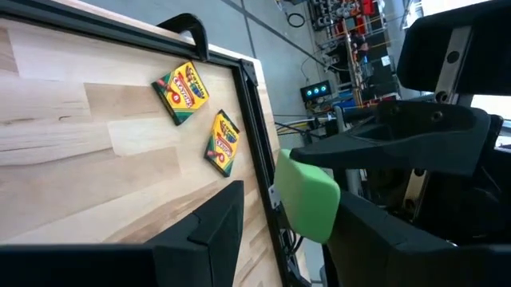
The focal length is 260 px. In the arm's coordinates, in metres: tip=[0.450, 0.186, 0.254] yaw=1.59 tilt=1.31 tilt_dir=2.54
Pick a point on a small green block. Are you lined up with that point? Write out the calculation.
Small green block: at (307, 200)
Spot straight below the gripper: (281, 190)
Offset right in the image ≈ -0.018 m (measured in the arm's xy plane; from this camera angle, the point appears right of the landing spot)
Offset up in the image ≈ -0.013 m
Image right, in the arm's axes = (cos(yaw), sin(yaw)) = (cos(1.59), sin(1.59)) = (-0.019, 1.000)
Image up, in the arm's axes = (-sin(yaw), cos(yaw)) = (-1.000, -0.019)
Move = offset right × image right + offset up × image up = -0.018 × (-0.019, 1.000) + (-0.013) × (-1.000, -0.019) = (0.013, -0.018) m
Target = tip + move = (0.450, 0.186) + (0.013, -0.018) = (0.463, 0.168) m
Length of the move = √(0.013² + (-0.018)²) = 0.022 m
Lined up (within 0.02 m)? 0.022 ≥ 0.02, so no
